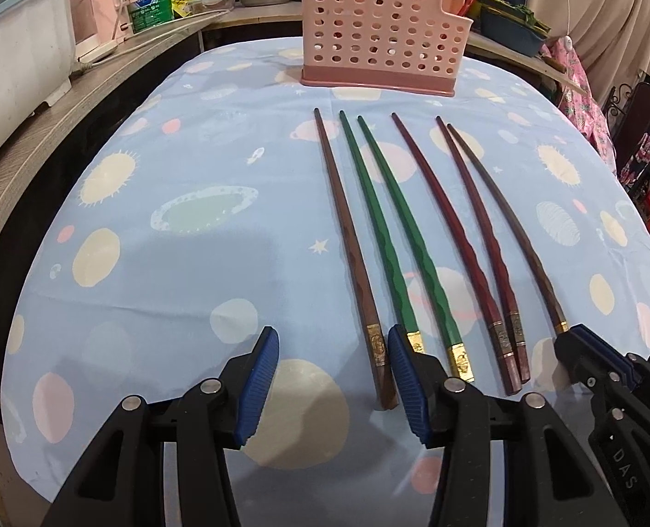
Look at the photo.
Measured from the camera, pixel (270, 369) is eleven centimetres away.
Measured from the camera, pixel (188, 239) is sixteen centimetres away.
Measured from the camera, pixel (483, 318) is thirteen centimetres away.
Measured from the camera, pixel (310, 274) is fifteen centimetres away.
